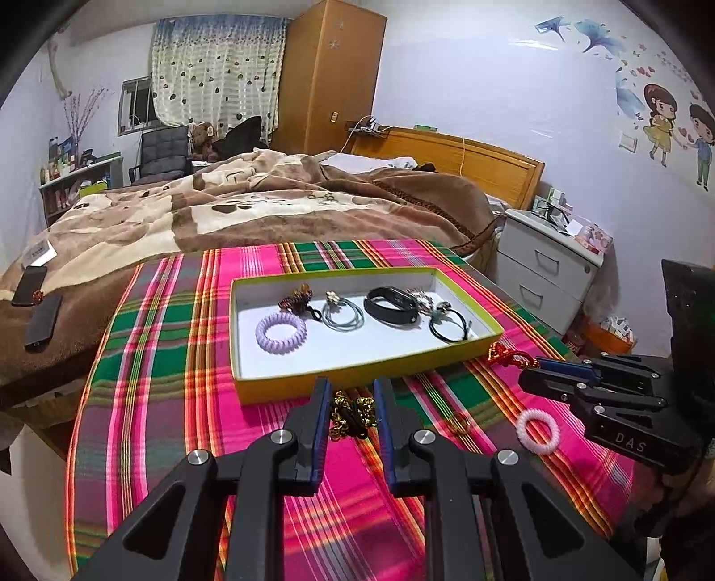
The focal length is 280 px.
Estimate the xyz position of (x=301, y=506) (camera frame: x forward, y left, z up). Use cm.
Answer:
(14.4, 3.4, -12.5)

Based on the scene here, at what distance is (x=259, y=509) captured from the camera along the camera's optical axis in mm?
46

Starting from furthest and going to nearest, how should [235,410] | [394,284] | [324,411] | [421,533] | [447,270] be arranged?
[447,270]
[394,284]
[235,410]
[421,533]
[324,411]

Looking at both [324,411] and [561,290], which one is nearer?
[324,411]

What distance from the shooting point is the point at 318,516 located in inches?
5.49

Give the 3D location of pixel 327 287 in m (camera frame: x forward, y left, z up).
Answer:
(0.338, 0.033, 0.031)

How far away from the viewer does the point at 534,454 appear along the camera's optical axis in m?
0.185

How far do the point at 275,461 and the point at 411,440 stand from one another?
0.039m

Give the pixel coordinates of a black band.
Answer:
(393, 305)

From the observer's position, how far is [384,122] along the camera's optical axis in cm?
173.3

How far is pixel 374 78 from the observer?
1.622 meters

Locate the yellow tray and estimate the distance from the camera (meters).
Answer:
(358, 373), 0.221 meters

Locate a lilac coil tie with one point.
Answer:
(281, 332)

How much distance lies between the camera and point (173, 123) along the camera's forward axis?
5.027 feet

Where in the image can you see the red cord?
[505,355]

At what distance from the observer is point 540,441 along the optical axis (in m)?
0.196

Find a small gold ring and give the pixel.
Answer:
(460, 421)

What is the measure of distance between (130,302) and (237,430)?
0.246 m

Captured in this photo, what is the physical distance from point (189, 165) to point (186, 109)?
596 mm

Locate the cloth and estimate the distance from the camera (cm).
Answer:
(169, 358), 22.0 cm

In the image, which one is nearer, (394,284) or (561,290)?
(394,284)

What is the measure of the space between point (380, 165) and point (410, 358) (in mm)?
1535

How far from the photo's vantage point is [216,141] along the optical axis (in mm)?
1781
